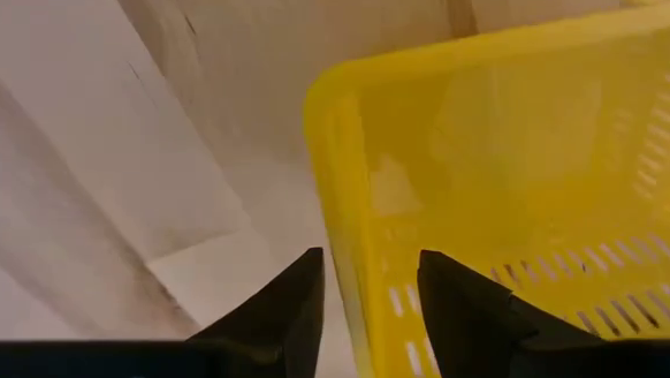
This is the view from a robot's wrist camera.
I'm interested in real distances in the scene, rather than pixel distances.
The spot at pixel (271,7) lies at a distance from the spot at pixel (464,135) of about 7.3 centimetres.
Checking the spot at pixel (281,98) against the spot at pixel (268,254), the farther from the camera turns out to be the spot at pixel (268,254).
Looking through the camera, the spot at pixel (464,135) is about 12.6 centimetres away.
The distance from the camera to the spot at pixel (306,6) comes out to 10.5 centimetres.
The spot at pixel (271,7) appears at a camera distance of 10.3 centimetres.
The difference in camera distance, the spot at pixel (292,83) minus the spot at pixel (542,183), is -2.5 centimetres.
